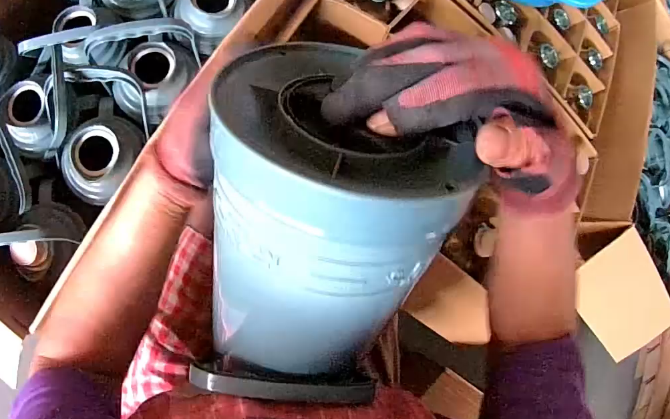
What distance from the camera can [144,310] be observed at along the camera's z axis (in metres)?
0.289

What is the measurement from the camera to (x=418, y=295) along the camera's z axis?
27.03 inches

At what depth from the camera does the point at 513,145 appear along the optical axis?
166 mm

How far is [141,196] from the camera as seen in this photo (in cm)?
27.4

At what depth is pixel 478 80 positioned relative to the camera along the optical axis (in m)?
0.171

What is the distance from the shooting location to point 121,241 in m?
0.268

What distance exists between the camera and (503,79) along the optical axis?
0.562 ft

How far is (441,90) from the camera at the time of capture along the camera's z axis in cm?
17.0
